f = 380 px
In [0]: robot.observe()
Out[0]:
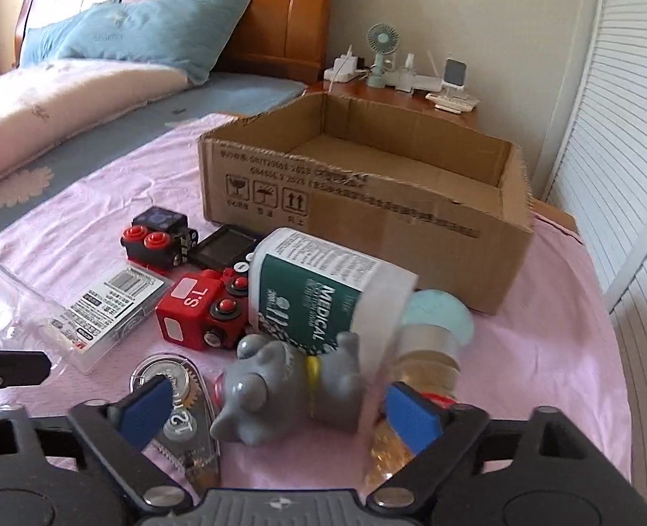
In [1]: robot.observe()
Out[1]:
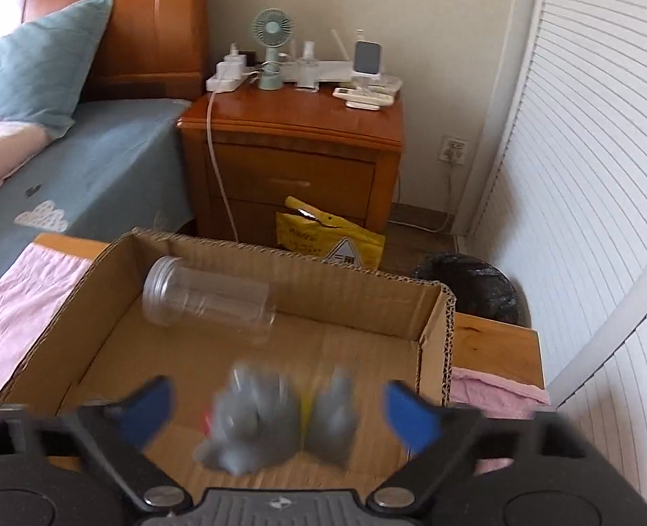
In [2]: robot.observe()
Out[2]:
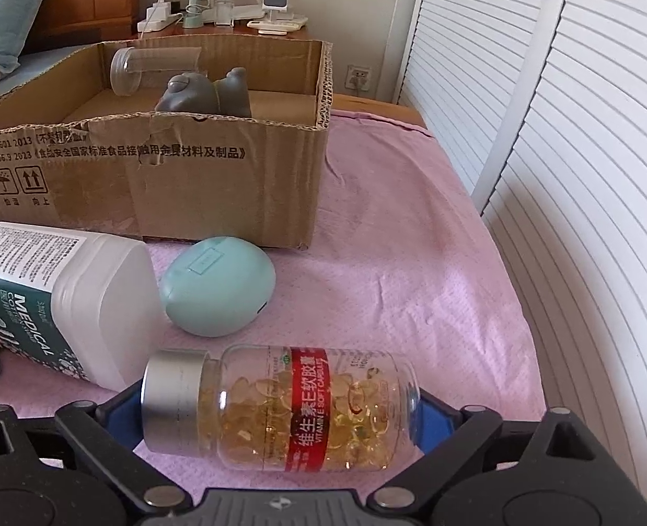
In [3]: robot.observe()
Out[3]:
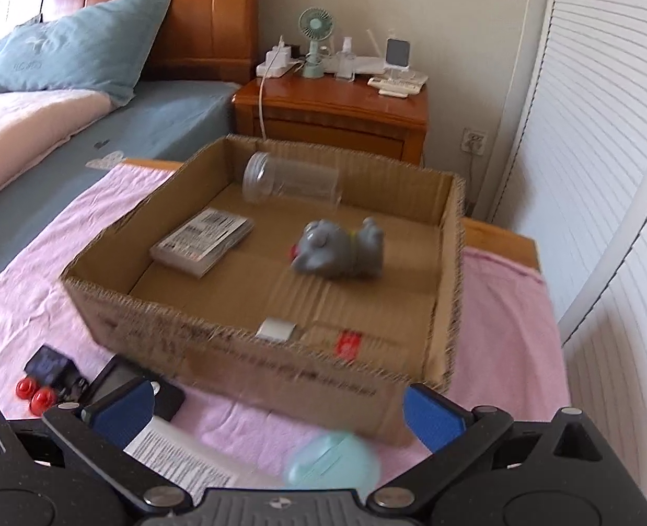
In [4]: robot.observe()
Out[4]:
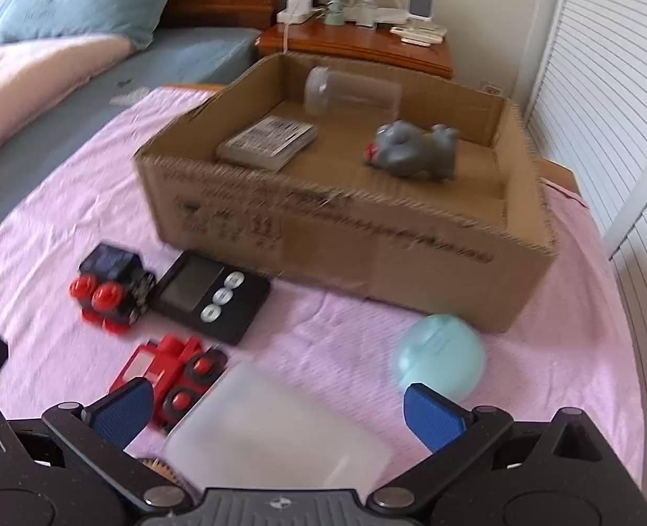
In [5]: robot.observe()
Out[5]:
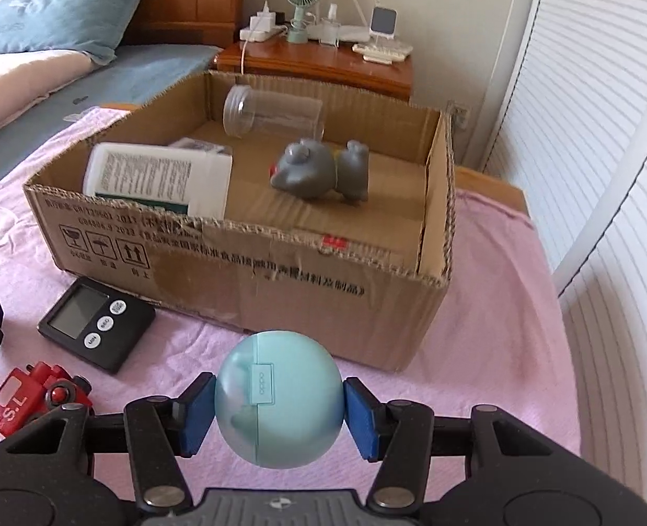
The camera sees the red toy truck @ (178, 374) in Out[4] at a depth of 18 cm.
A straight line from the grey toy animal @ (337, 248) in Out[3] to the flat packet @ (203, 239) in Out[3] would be 12 cm long.
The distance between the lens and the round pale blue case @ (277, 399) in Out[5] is 11 cm.
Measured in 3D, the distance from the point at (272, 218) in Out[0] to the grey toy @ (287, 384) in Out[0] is 16 cm.
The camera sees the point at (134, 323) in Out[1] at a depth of 29 cm.
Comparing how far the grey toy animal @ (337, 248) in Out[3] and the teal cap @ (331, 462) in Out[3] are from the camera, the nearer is the teal cap.
